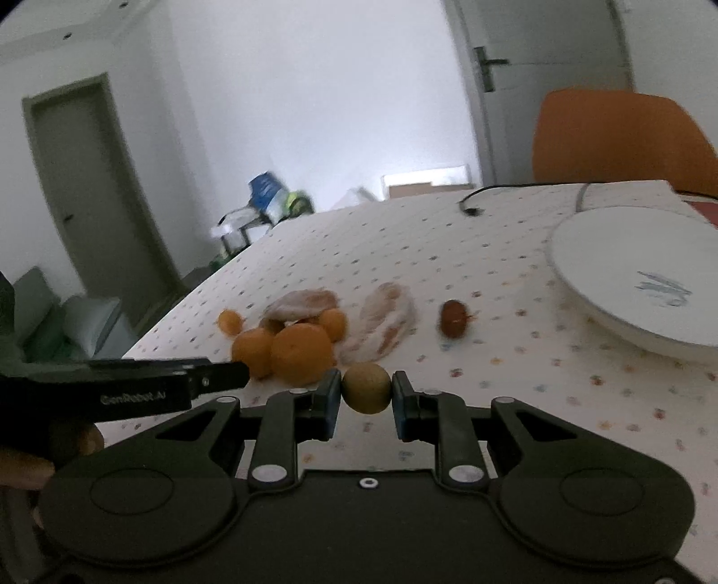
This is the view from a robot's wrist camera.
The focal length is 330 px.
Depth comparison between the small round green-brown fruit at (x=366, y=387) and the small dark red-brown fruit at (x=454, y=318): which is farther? The small dark red-brown fruit
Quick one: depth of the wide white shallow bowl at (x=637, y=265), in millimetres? 218 mm
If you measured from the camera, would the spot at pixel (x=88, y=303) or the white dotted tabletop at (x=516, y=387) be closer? The white dotted tabletop at (x=516, y=387)
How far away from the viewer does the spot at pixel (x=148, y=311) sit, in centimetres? 222.9 cm
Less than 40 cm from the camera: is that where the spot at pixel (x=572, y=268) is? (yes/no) Yes
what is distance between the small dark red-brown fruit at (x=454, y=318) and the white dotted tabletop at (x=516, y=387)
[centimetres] 6.3 cm
